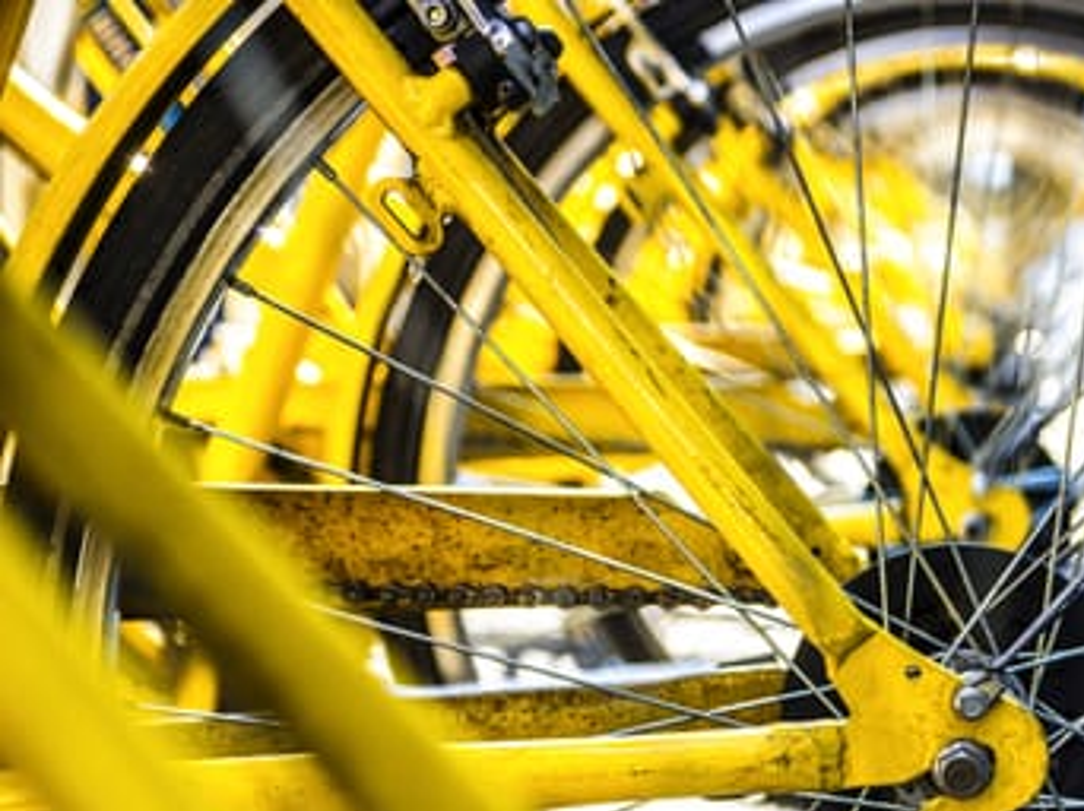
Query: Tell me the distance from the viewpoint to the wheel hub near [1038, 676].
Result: ~104.3 centimeters.
